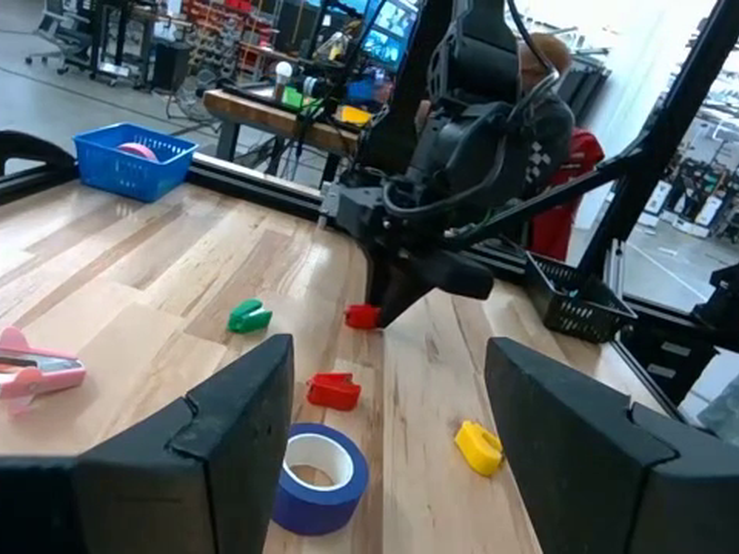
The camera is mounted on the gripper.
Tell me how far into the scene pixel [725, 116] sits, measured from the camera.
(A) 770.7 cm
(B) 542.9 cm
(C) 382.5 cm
C
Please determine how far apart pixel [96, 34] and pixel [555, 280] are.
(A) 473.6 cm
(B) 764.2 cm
A
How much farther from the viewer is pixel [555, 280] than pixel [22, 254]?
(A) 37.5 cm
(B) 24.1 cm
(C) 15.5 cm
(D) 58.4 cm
A
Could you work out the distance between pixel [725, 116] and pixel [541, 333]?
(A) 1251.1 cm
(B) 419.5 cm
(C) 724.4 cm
B
